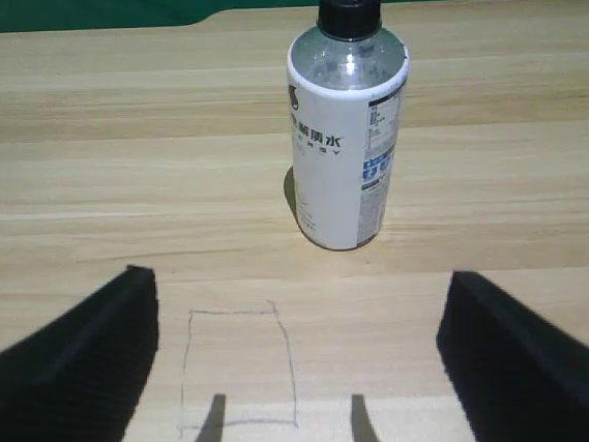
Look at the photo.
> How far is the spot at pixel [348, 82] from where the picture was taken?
Its depth is about 247 mm.
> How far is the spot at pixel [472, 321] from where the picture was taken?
Its depth is about 107 mm.
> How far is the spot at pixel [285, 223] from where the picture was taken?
Its depth is about 387 mm.
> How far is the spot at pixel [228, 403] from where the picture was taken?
Its depth is about 315 mm.
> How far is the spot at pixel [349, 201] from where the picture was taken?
Its depth is about 318 mm.
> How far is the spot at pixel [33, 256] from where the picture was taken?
Its depth is about 381 mm.
